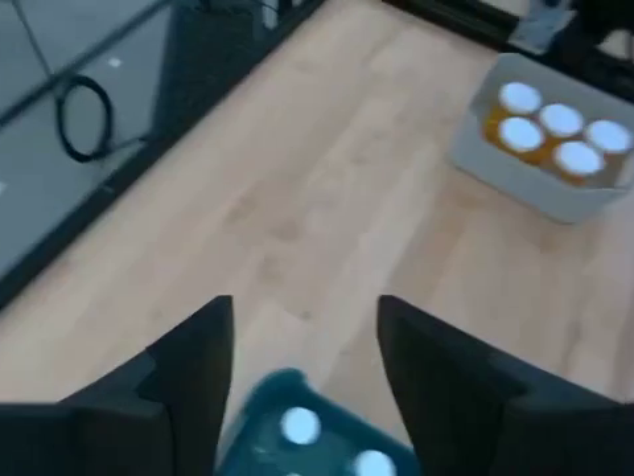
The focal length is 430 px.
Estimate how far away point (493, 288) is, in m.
0.461
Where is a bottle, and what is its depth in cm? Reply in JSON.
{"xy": [519, 132], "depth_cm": 47.9}
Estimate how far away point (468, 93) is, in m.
0.603
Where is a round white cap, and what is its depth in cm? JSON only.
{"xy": [299, 422], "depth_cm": 32.9}
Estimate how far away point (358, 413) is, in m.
0.394
